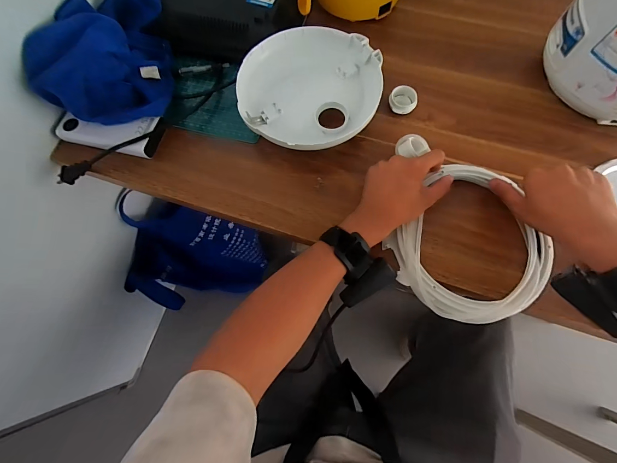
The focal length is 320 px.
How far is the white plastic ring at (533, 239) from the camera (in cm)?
39.7
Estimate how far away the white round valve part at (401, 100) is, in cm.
49.4
